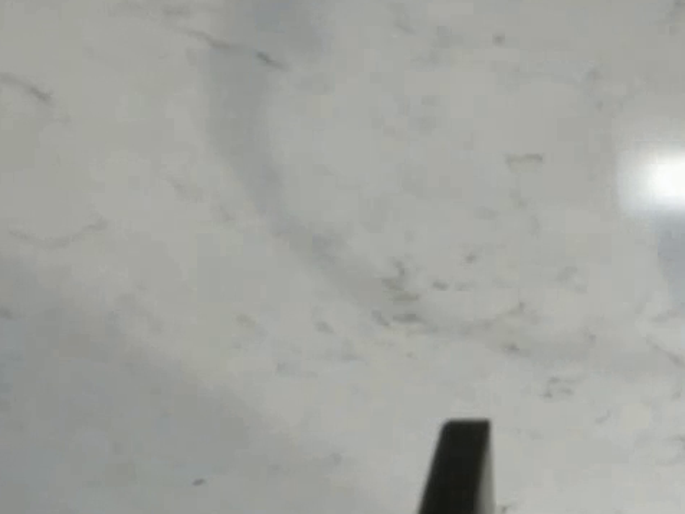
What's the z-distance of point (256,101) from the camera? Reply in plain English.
Seen from the camera, point (256,101) lies at a depth of 22 cm.
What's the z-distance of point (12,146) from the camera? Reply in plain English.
Seen from the camera, point (12,146) lies at a depth of 25 cm.
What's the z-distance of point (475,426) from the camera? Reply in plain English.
Seen from the camera, point (475,426) lies at a depth of 15 cm.
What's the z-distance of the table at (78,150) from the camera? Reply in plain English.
Seen from the camera, the table at (78,150) lies at a depth of 24 cm.
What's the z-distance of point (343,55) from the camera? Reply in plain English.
Seen from the camera, point (343,55) lies at a depth of 20 cm.
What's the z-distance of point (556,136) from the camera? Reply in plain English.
Seen from the camera, point (556,136) lies at a depth of 20 cm.
